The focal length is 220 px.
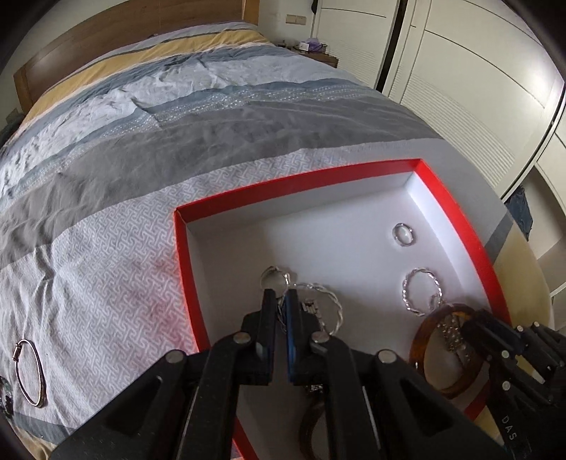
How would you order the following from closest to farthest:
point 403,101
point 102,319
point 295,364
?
point 295,364 → point 102,319 → point 403,101

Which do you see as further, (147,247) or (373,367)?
(147,247)

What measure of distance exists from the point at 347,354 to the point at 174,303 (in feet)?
0.338

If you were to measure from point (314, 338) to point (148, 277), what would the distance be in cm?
11.2

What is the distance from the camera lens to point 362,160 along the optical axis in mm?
205

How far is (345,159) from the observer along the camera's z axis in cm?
20.1

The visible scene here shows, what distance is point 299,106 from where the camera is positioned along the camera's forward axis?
276mm

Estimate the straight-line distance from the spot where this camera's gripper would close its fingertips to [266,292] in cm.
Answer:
1.9

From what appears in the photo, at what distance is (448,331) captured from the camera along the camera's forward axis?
11.9 cm

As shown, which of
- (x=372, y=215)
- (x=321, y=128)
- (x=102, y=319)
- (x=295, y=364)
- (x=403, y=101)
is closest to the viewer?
(x=295, y=364)

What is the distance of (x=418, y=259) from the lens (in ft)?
0.496

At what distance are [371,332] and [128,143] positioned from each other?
1.058 feet

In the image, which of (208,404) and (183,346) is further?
(183,346)

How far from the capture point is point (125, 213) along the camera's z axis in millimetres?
148

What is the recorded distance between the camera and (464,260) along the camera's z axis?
0.453ft

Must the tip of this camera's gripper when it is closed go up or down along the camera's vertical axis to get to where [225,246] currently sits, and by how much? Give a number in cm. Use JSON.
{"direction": "up", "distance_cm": 3.0}

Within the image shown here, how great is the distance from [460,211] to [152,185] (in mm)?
266

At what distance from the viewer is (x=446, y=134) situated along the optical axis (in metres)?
0.728

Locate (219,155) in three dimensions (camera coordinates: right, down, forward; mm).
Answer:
(-57, -78, 188)

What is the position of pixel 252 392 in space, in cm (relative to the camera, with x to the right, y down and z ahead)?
(-1.6, 8.5, 9.8)

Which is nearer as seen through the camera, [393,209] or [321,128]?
[393,209]

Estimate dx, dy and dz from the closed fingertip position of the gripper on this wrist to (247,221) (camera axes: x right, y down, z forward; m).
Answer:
(-0.022, -0.046, 0.013)

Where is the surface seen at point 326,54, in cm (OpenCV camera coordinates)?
(32.5, -130.1, 109.9)

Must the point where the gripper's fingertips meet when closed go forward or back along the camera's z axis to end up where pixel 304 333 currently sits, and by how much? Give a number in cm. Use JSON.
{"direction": "back", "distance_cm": 5.1}

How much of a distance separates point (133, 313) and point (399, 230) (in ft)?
0.682

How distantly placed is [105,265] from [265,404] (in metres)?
0.145

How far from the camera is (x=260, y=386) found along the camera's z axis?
0.101 m
